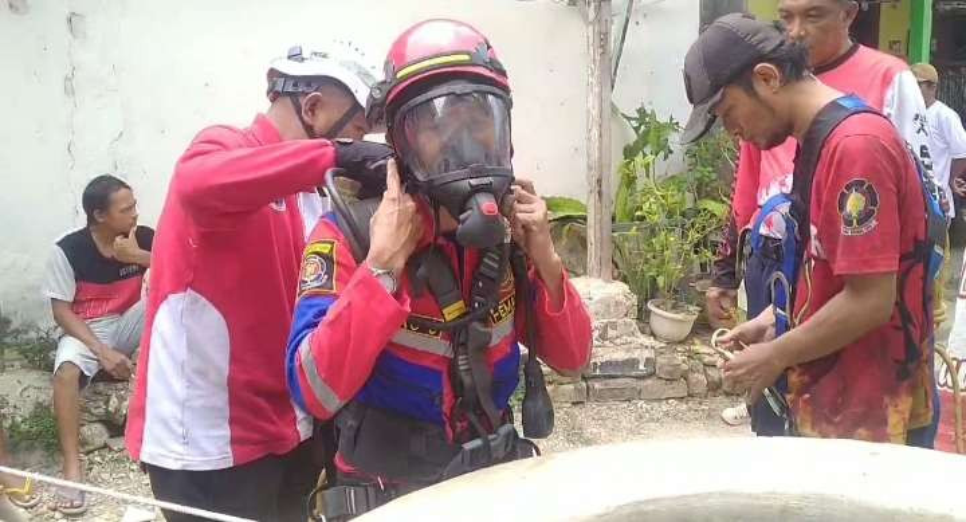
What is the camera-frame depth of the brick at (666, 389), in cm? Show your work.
Edges: (638, 388), (688, 388)
Real size across the line of sight: about 28.7 cm
Size in pixels = 688 - 638 = 50 px
Focal length: about 980 px
Depth = focal length * real size / size in pixels = 980 * 28.7 / 50 = 562.5 cm
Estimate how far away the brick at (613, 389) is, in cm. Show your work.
Edges: (587, 390), (640, 388)
Real size across the line of sight: about 30.7 cm
Size in pixels = sqrt((640 - 587)^2 + (390 - 388)^2) = 53 px
Depth = focal length * real size / size in pixels = 980 * 30.7 / 53 = 567.7 cm
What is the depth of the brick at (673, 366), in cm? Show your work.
Edges: (655, 366), (688, 366)
Real size across the line of sight: about 19.1 cm
Size in pixels = 688 - 655 = 33 px
Depth = focal length * real size / size in pixels = 980 * 19.1 / 33 = 567.2 cm
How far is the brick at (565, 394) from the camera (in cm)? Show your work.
Edges: (550, 394), (587, 392)
Real size across the line of sight: about 21.0 cm
Size in pixels = sqrt((587 - 550)^2 + (394 - 392)^2) = 37 px
Depth = focal length * real size / size in pixels = 980 * 21.0 / 37 = 556.2 cm
